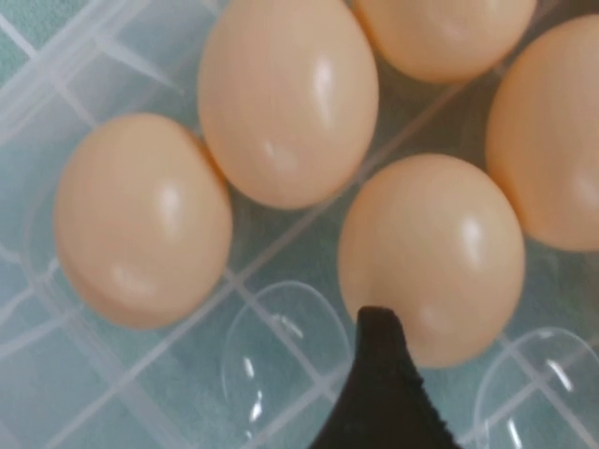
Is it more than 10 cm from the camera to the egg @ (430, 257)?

Yes.

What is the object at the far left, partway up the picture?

It is a light brown egg.

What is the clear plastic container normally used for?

It is normally used for holding and protecting things, such as food, while they are stored or carried.

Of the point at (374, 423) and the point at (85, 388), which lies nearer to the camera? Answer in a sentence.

Of the point at (374, 423) and the point at (85, 388), the shallower in depth is the point at (374, 423).

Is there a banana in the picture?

No, there isn't.

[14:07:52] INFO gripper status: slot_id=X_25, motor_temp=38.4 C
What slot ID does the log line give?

X_25

